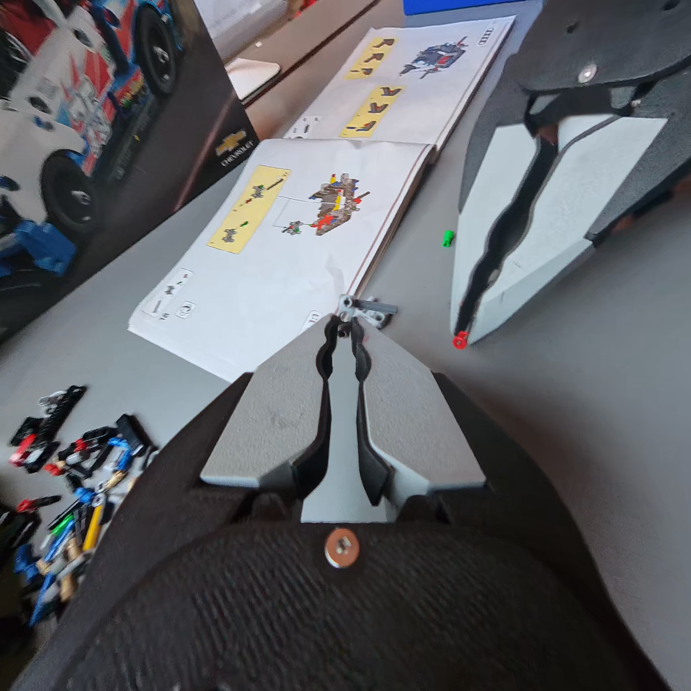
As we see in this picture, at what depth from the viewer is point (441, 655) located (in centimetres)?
3.9

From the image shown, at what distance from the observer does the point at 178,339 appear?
0.243m

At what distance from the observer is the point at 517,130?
0.436 feet

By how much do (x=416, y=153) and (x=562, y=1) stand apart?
0.456ft

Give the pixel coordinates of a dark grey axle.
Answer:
(374, 308)

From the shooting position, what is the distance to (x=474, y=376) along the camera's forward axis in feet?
0.564

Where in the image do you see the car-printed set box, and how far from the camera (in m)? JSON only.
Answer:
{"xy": [93, 123], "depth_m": 0.258}

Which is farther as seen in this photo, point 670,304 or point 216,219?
point 216,219

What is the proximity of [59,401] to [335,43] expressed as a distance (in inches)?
23.61

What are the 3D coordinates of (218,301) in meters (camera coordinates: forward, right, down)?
(0.251, -0.110, -0.038)

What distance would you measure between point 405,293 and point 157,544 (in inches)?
7.50

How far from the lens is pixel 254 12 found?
1.177ft

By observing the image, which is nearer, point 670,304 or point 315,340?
point 315,340

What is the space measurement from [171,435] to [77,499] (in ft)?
0.237

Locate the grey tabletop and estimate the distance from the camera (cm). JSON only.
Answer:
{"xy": [560, 430], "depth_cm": 14.9}

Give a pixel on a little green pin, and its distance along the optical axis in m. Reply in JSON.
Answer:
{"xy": [447, 238], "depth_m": 0.219}

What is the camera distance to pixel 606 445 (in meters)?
0.141

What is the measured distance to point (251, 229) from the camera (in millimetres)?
283

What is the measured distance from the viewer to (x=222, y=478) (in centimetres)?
6.4

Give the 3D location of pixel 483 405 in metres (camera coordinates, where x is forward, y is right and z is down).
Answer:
(0.163, 0.078, 0.034)

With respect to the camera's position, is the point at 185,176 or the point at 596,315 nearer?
the point at 596,315

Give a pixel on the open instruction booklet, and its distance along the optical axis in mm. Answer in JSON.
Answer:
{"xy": [291, 239], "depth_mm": 259}
